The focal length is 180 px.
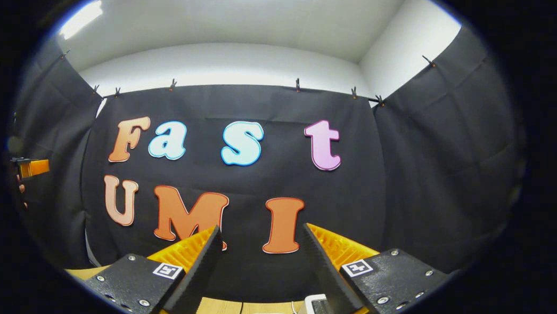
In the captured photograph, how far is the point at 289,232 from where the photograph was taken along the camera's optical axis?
600 millimetres

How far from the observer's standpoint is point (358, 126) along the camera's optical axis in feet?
2.711

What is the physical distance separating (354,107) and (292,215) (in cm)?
73.9

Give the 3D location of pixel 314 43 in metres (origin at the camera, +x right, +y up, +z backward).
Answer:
(0.486, 1.516, -1.576)

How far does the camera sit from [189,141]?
26.36 inches

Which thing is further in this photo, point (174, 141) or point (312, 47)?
point (312, 47)

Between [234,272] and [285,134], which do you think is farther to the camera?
[285,134]

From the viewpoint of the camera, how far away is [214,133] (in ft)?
2.315

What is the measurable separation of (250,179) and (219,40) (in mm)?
1824

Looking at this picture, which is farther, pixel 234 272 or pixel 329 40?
pixel 329 40

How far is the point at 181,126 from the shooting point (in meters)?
0.666

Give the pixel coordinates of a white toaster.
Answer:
(316, 313)

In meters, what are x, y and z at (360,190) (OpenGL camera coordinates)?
(0.374, -0.171, -0.694)

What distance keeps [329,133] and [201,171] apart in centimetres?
60.5

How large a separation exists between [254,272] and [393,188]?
772 mm

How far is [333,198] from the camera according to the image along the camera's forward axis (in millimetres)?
667

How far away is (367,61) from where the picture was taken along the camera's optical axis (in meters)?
1.689

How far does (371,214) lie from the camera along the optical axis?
2.164 ft
